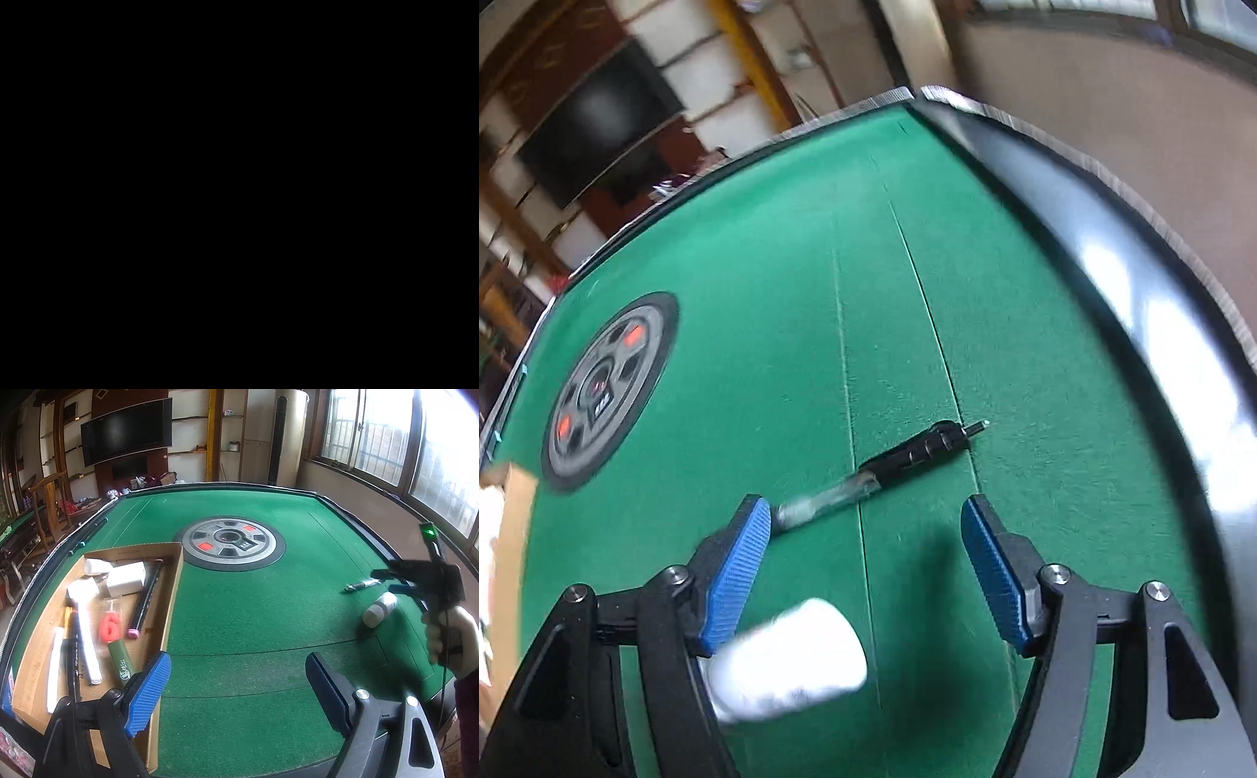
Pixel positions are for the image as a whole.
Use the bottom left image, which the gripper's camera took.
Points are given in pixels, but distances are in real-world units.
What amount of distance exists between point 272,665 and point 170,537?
0.33 metres

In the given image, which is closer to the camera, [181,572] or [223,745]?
[223,745]

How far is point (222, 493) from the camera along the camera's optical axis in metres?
0.66

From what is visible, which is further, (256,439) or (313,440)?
(256,439)

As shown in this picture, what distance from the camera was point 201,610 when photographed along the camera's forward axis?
0.25m

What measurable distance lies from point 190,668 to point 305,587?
0.21 m

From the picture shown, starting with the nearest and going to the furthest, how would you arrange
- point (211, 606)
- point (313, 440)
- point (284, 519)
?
point (211, 606)
point (284, 519)
point (313, 440)

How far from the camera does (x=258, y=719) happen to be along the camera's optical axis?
15.2cm

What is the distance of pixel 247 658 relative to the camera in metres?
0.20

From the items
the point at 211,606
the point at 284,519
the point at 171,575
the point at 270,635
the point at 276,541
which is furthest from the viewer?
the point at 284,519

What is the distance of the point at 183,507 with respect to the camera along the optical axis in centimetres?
53.3

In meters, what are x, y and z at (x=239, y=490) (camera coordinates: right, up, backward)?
(0.001, 0.369, -0.708)

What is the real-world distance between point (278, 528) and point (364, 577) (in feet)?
0.75

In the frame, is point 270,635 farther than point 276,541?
No

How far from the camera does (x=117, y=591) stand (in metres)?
0.24

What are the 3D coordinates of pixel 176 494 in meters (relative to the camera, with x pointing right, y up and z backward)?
(-0.230, 0.334, -0.644)

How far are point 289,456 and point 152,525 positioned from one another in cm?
198.6

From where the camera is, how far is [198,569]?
1.031 ft

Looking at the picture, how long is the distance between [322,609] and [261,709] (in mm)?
170

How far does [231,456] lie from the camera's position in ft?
6.61

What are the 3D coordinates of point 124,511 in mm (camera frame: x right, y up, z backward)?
(-371, 242, -527)

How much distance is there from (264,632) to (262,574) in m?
0.11

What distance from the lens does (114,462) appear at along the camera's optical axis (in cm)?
179.8
